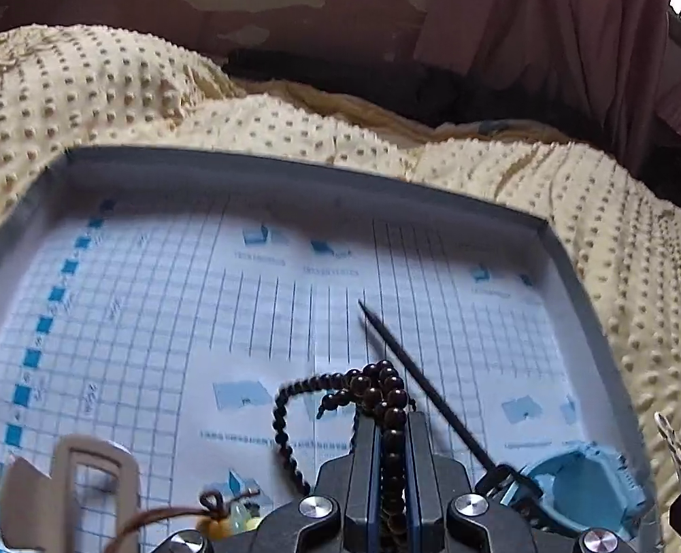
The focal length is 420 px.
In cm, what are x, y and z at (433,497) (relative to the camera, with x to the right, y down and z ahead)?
(1.8, 4.5, 7.5)

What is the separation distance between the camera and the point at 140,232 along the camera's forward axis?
0.230 m

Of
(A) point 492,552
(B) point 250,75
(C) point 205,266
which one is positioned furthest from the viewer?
(B) point 250,75

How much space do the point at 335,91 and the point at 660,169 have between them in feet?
3.138

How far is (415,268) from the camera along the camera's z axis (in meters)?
0.260

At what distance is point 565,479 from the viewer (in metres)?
0.155

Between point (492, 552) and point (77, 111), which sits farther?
point (77, 111)

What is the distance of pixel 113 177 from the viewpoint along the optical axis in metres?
0.238

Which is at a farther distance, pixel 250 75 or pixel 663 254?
pixel 250 75

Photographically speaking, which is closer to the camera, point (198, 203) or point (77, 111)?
point (198, 203)

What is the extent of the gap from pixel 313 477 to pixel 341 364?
0.060m

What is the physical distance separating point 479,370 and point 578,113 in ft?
3.226

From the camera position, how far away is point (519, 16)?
0.803m

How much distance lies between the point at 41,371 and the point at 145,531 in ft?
0.302

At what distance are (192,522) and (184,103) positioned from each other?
39.3 centimetres

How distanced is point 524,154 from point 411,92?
51.8cm

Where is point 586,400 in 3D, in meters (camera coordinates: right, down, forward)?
(0.146, 0.072, 0.211)

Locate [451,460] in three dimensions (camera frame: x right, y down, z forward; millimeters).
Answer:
(25, 42, 87)

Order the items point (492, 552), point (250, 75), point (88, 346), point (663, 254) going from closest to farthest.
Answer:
1. point (492, 552)
2. point (88, 346)
3. point (663, 254)
4. point (250, 75)

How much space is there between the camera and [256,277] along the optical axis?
22.6cm

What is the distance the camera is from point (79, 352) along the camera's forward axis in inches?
6.81

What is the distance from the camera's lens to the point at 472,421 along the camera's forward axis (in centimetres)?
19.3

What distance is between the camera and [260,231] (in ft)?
0.816
